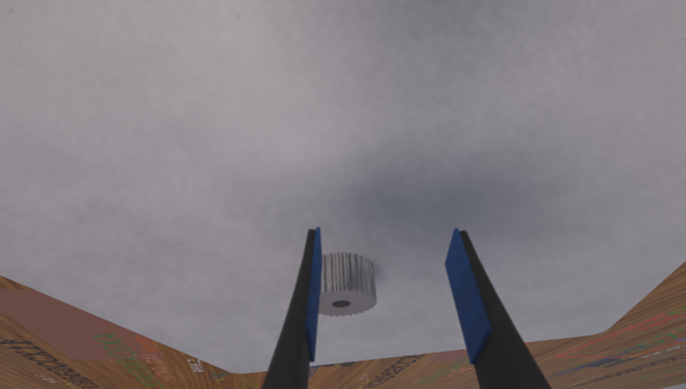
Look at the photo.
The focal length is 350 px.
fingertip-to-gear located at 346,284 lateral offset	Left 1.0 cm.
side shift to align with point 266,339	Left 8.3 cm.
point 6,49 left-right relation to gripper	Left.
